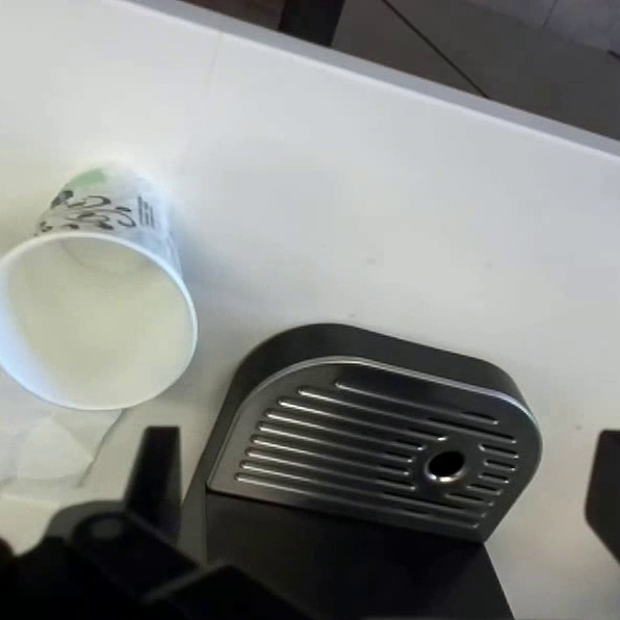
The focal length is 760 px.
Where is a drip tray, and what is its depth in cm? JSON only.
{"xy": [370, 437], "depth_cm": 46.4}
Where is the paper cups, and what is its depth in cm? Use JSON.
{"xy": [94, 302], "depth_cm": 38.3}
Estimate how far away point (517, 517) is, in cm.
57.8
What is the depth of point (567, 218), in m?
0.427
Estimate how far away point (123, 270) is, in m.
0.394
